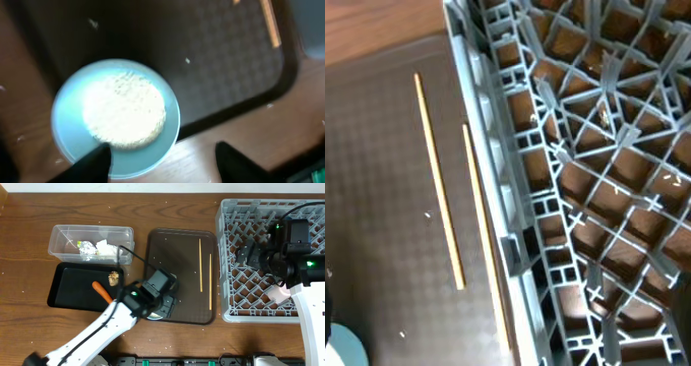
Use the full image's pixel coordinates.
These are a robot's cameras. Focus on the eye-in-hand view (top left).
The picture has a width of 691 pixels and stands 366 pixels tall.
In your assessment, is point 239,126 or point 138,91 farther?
point 239,126

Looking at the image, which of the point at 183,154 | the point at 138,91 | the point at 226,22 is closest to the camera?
the point at 138,91

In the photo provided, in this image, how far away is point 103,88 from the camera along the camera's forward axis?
0.174m

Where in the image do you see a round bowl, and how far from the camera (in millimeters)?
[116, 114], 189 millimeters

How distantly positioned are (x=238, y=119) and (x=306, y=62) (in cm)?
12.5

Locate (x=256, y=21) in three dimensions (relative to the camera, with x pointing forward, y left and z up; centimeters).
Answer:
(20.7, -11.7, 8.9)

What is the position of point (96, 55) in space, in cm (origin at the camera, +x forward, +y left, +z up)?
(18.9, 7.7, 4.2)

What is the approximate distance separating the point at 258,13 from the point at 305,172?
0.241m

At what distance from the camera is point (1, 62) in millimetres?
180

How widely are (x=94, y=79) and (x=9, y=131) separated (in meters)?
0.130

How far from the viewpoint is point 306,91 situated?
23.4 centimetres

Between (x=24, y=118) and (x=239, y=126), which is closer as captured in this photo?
(x=24, y=118)

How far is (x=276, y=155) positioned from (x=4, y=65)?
1.218 feet

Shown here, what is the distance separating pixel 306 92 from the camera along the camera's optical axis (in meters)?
0.234

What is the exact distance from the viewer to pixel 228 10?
200 millimetres

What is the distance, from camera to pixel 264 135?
0.771 feet

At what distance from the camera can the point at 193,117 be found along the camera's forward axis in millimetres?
216

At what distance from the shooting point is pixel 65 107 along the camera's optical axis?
159 mm
